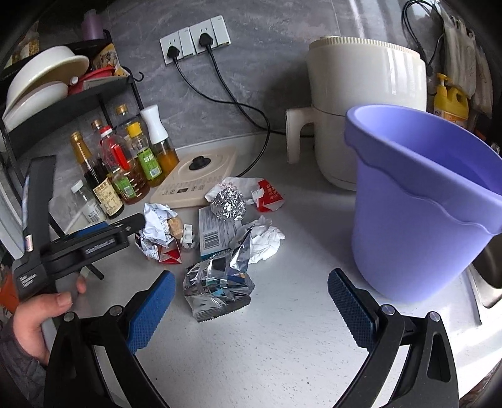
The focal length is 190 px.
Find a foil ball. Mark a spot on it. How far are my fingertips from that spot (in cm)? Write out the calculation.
Where the fingertips would meet: at (252, 268), depth ≈ 12.9 cm
Foil ball: at (229, 204), depth ≈ 25.4 cm
Forward = object depth - fingertip depth = 25.4 - 12.9 = 12.5 cm
Right of the fingertips ≈ -3.0 cm
Down from the fingertips ≈ -5.0 cm
Total distance = √(forward² + right² + down²) = √(12.5² + (-3.0)² + (-5.0)²) = 13.8 cm
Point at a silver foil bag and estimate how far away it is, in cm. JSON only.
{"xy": [218, 287], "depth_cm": 17.3}
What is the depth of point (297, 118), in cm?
30.3
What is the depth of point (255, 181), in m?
0.34
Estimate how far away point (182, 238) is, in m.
0.27
